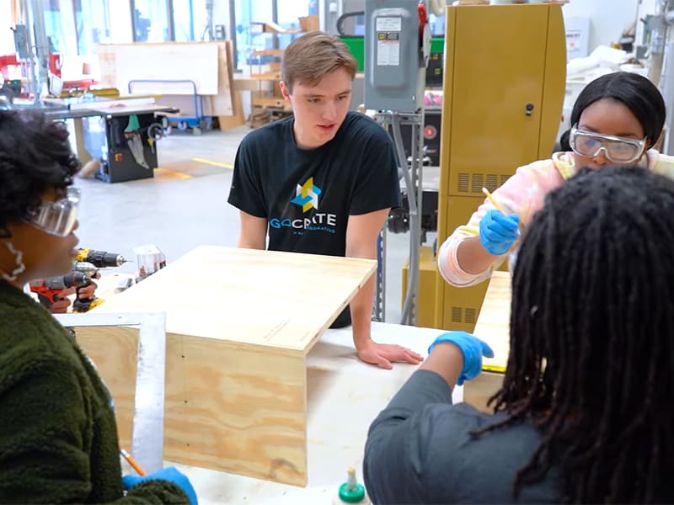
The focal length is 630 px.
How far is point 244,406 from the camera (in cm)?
108

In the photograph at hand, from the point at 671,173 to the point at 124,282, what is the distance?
1516 millimetres

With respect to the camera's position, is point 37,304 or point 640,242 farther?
point 37,304

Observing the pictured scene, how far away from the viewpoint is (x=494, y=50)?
2.60 meters

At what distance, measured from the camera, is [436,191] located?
3064 mm

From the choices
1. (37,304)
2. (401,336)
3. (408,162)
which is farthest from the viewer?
(408,162)

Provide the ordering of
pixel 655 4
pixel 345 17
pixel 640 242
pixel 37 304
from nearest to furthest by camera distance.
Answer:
pixel 640 242 → pixel 37 304 → pixel 345 17 → pixel 655 4

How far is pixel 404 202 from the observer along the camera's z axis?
9.29ft

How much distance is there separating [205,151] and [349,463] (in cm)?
660

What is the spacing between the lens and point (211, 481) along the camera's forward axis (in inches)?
46.9

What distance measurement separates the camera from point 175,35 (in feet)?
31.7

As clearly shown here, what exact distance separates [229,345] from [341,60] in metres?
0.80

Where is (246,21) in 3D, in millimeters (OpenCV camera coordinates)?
(-1374, -3508, 9570)

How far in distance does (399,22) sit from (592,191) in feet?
6.60

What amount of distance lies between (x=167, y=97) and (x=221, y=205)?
403cm

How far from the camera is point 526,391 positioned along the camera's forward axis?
71 cm

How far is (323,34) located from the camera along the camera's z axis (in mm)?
1581

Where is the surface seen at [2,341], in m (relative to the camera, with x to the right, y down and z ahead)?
(-0.36, 0.10, 0.68)

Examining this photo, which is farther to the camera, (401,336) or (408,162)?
(408,162)

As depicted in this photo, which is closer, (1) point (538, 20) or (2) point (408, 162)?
(1) point (538, 20)

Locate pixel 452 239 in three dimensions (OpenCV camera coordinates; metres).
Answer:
(0.27, -0.03, 1.47)

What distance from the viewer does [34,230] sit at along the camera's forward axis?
744 mm

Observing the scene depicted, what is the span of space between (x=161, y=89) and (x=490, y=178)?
21.8 ft
